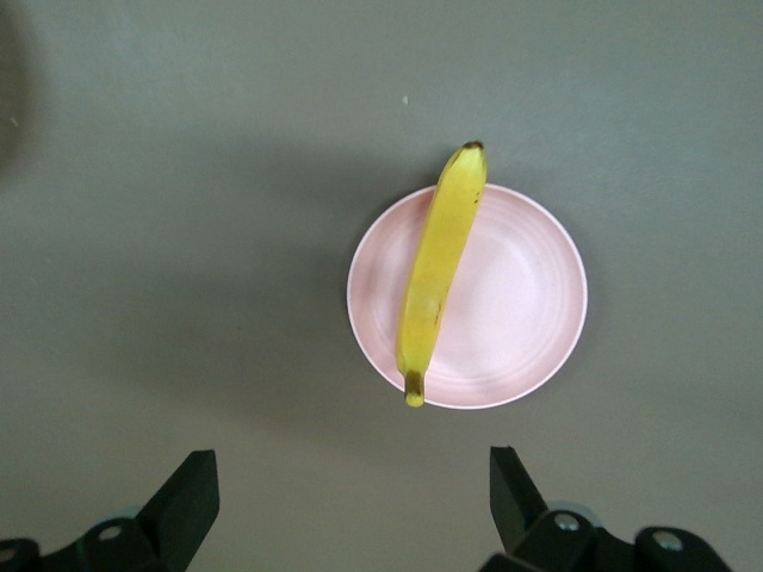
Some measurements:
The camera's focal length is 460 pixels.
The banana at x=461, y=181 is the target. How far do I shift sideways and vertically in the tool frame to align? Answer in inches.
Go 2.6 in right and 4.5 in up.
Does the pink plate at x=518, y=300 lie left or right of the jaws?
I'm going with right.
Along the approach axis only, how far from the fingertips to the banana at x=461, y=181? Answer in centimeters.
16.8 cm in the pointing direction.
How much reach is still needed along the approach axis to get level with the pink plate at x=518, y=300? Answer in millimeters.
It's 230 mm.
